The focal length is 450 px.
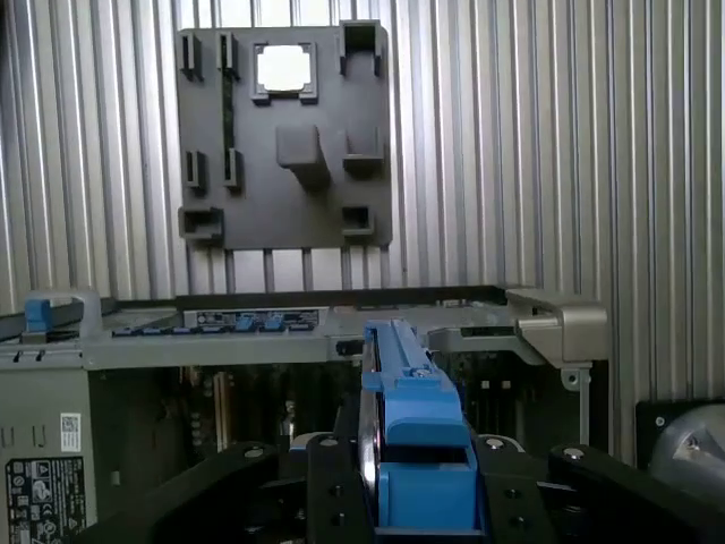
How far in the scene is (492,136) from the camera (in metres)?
0.470

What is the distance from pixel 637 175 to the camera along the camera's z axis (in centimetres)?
46.9

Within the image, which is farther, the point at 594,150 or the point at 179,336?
the point at 594,150

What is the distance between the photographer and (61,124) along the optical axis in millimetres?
449

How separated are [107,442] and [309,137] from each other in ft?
0.841

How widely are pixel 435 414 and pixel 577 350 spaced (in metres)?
0.223

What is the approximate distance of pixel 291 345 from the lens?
28.6cm

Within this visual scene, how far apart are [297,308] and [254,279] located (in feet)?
0.183

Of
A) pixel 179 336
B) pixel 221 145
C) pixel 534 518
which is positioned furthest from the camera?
pixel 221 145

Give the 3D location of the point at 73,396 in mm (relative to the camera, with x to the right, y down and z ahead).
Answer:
(-189, 77, 290)

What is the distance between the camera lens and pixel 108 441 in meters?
0.313

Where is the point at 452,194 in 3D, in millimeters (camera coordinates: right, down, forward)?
(94, -88, 469)

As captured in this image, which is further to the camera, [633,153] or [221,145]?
[633,153]

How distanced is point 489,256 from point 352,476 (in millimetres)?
402

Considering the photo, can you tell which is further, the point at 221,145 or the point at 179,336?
the point at 221,145

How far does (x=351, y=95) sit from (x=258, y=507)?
0.422 m

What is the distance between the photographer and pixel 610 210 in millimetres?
471

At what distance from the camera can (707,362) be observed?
0.478 m

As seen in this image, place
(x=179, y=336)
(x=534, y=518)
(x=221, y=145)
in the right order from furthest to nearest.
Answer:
1. (x=221, y=145)
2. (x=179, y=336)
3. (x=534, y=518)

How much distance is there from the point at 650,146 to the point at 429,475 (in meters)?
0.501

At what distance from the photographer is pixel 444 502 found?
102mm

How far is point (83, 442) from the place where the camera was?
0.292 meters

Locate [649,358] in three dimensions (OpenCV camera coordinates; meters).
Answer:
(0.309, 0.087, 0.478)
